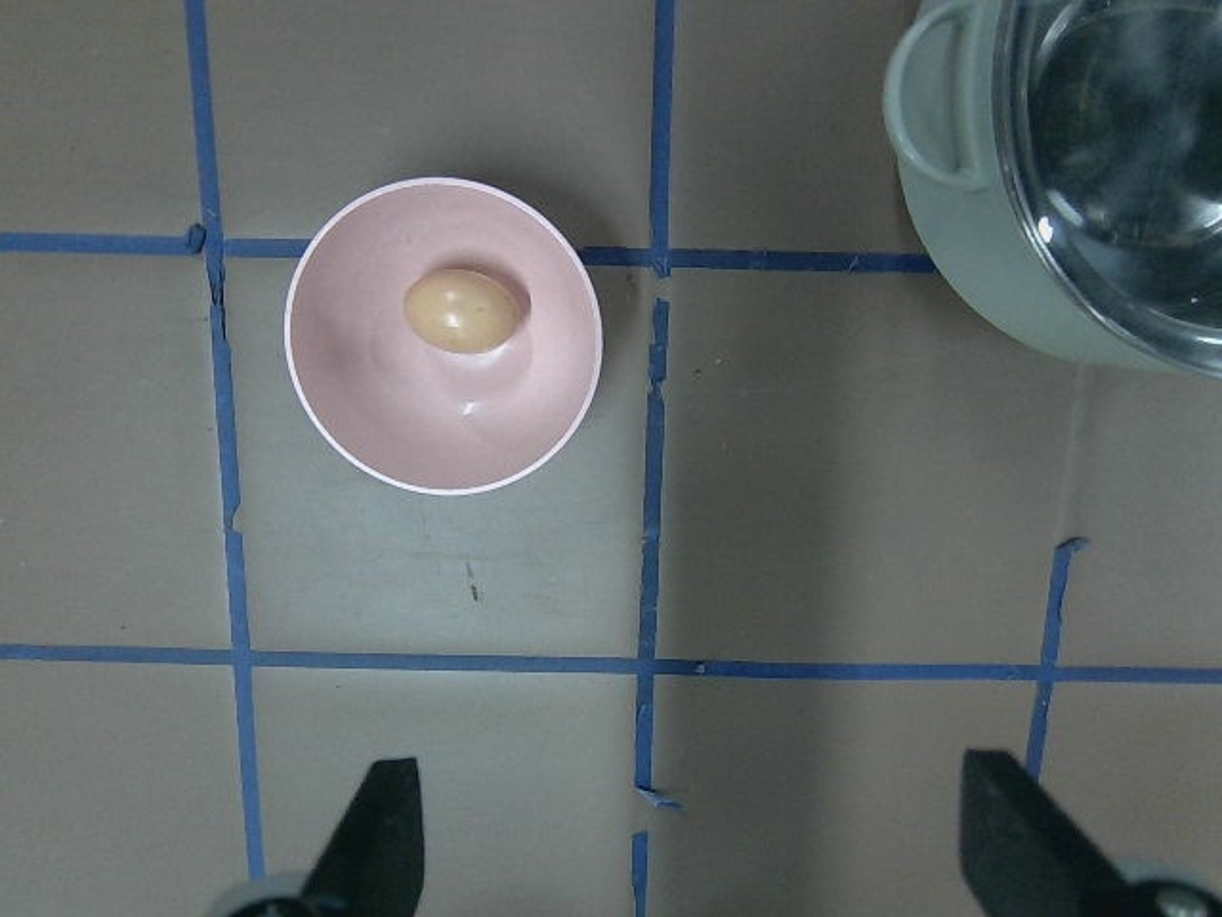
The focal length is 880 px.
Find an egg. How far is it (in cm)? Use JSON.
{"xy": [461, 310], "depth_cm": 44.7}
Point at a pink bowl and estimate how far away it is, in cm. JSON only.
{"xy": [426, 419], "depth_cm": 47.9}
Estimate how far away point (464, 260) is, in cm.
46.6
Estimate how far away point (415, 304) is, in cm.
45.2
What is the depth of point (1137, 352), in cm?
35.7
